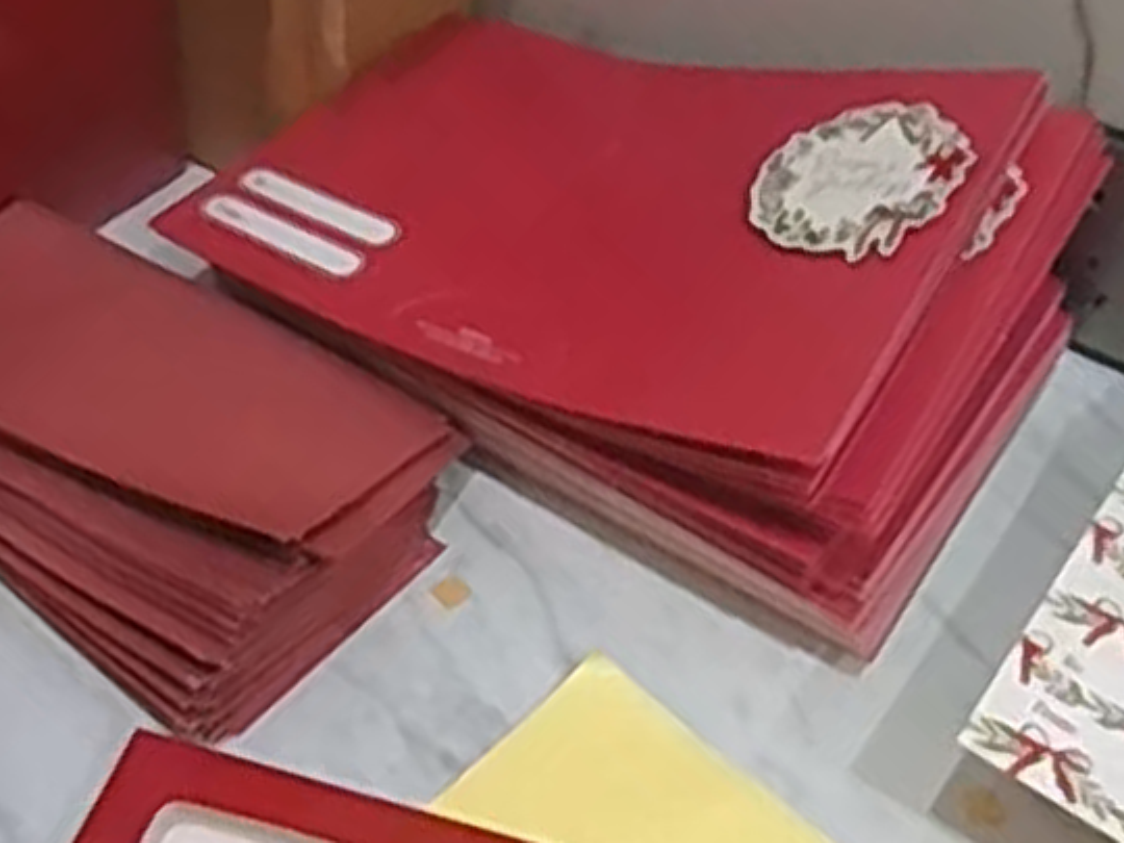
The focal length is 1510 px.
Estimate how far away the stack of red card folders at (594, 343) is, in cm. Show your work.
Edge pixels: (153, 222), (897, 621)
Actual span ≈ 29.0 cm
Span in pixels = √((897 − 153)² + (621 − 222)²) = 844 px
Depth = focal length × actual span ÷ span in pixels = 1510 × 29.0 ÷ 844 = 51.9 cm
